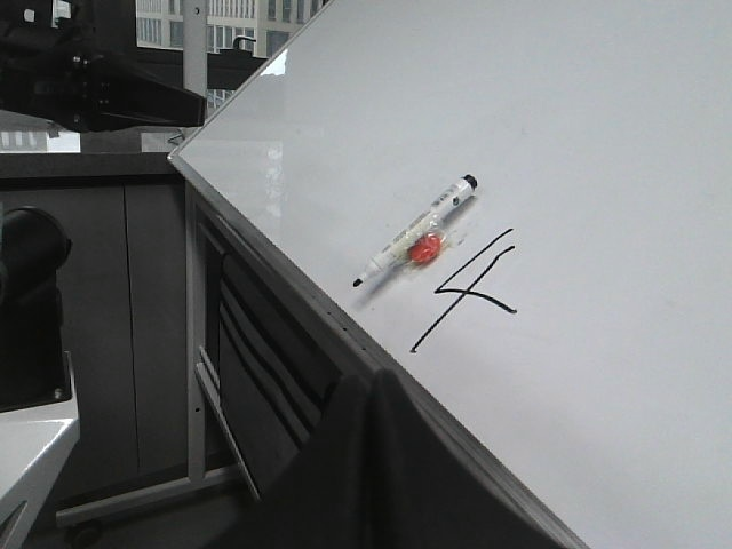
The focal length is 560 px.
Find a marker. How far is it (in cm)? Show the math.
Location: (459, 191)
Edges: (360, 284), (473, 178)
Apparent size = √((473 - 360)² + (284 - 178)²) = 155 px
Actual size ≈ 12.8 cm
Depth = focal length × actual size / apparent size = 560 × 12.8 / 155 = 46.2 cm
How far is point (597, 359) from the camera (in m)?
0.320
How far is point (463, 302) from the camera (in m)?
0.402
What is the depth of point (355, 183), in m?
0.588
